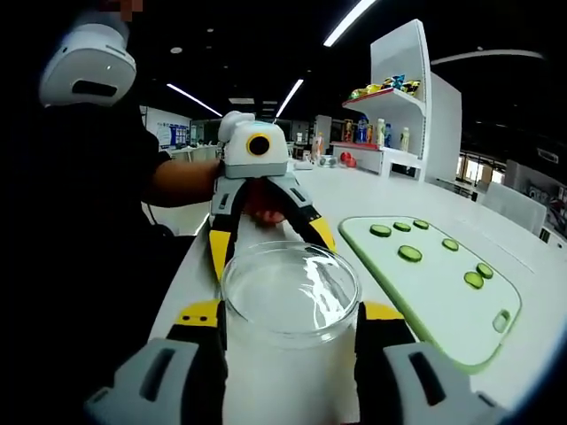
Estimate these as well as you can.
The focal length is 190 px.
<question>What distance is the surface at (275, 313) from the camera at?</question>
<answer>119mm from the camera.</answer>
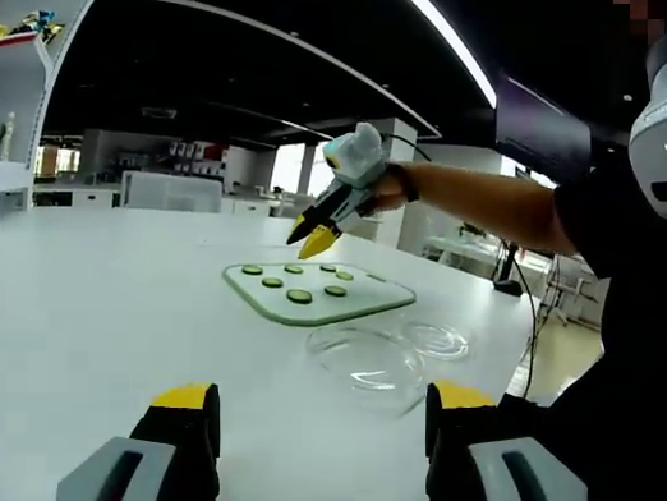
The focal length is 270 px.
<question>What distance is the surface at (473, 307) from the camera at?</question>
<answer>462mm from the camera.</answer>
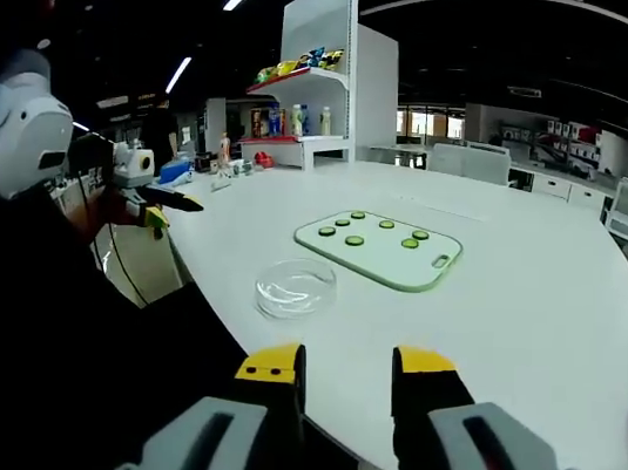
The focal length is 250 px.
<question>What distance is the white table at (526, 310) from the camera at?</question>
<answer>228mm from the camera.</answer>
